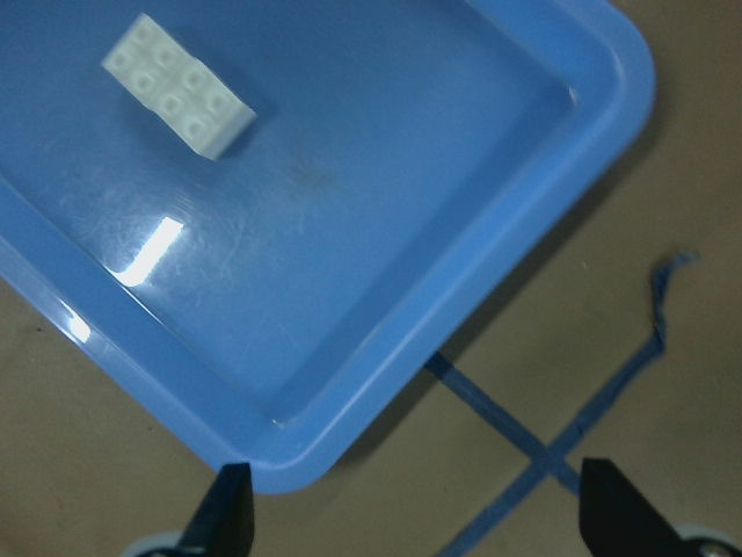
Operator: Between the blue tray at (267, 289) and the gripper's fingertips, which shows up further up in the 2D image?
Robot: the blue tray at (267, 289)
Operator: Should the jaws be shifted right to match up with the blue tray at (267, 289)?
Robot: no
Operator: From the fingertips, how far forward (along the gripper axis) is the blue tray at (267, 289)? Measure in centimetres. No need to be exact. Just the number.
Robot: 12
